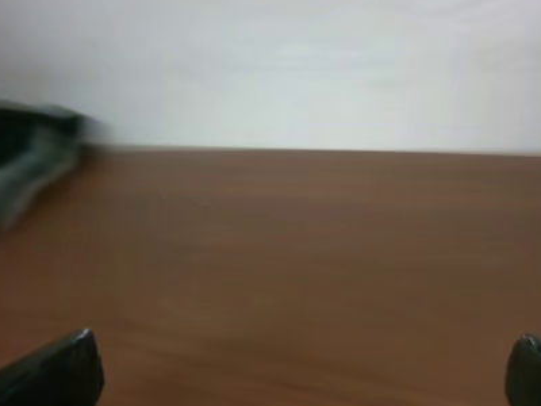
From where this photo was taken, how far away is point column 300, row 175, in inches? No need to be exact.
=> Approximately 23in.
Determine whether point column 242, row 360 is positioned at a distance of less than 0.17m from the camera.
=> No.
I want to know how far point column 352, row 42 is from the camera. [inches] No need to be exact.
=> Approximately 22in.
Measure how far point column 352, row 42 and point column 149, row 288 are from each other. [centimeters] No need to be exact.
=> Approximately 39cm.
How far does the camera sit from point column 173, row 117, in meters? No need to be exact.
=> Approximately 0.72m.
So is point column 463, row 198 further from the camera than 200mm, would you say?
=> Yes.
